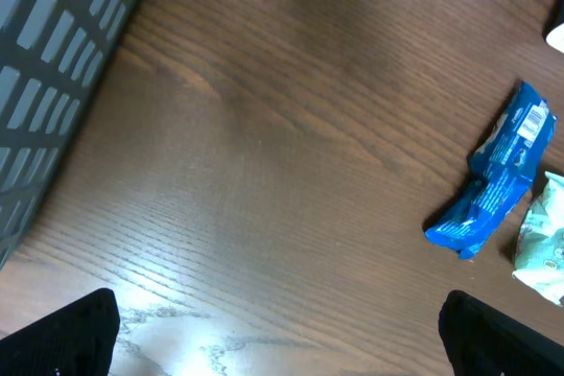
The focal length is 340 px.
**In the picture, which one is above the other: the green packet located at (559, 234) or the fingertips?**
The green packet located at (559, 234)

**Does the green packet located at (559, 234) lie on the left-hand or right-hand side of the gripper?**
Right

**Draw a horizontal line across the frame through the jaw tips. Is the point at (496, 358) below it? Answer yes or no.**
Yes

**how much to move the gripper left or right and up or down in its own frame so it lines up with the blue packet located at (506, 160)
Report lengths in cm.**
20.5 centimetres right, 3.7 centimetres down

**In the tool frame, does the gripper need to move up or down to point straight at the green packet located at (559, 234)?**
Down

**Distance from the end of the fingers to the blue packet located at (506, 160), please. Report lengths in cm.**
29.5 centimetres

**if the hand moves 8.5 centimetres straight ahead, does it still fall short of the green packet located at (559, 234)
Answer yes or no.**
Yes

